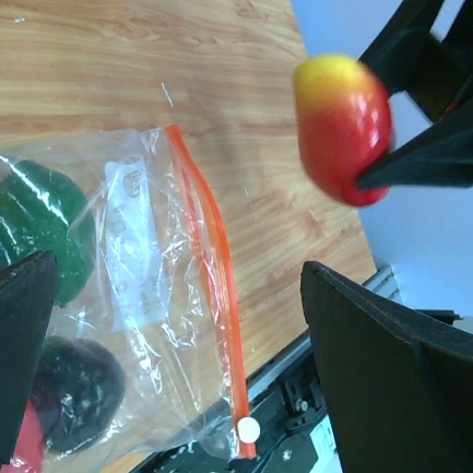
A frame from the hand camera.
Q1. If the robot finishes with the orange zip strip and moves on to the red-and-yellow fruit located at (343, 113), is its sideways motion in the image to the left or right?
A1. Right

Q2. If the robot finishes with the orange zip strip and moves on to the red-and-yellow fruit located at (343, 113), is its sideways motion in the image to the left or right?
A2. Right

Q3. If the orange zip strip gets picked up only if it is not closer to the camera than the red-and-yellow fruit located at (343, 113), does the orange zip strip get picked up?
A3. Yes

